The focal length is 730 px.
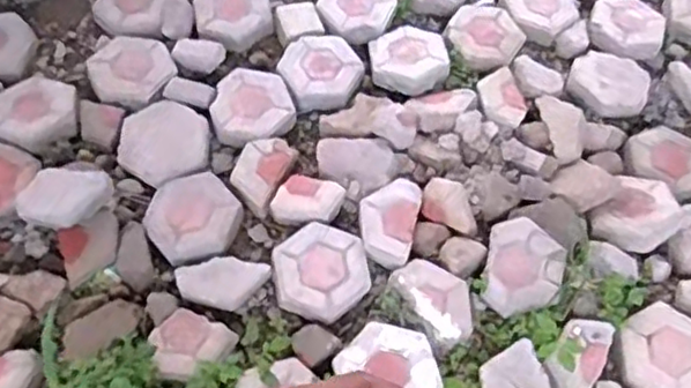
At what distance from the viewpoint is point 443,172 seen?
5.652ft

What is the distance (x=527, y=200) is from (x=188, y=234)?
2.516 ft

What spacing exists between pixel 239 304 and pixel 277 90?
550 mm

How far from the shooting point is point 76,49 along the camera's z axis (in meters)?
1.933

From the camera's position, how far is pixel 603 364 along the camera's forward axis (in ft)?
4.872

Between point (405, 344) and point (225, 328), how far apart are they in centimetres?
37.5

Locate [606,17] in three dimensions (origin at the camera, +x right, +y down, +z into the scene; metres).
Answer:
(0.731, -0.494, 2.053)

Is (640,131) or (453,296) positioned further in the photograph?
(640,131)

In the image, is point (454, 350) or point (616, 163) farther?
point (616, 163)

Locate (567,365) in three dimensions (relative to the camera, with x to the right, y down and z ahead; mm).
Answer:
(447, 345, 1471)

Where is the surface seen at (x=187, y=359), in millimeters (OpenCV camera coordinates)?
(-318, 335, 1477)

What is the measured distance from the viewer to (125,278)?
1564mm

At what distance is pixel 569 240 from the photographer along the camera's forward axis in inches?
62.42

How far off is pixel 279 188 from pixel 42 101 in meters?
0.657

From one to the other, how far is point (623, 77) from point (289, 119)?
0.893 metres

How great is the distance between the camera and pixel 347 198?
1.694m

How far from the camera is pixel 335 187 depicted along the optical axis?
66.69 inches

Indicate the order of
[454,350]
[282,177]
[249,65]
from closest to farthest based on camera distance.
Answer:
1. [454,350]
2. [282,177]
3. [249,65]

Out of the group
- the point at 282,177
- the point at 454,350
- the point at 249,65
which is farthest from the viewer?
the point at 249,65

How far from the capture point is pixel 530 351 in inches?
57.64

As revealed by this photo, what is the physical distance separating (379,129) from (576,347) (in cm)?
64.8

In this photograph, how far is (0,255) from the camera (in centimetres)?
160.0

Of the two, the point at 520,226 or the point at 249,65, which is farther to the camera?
the point at 249,65
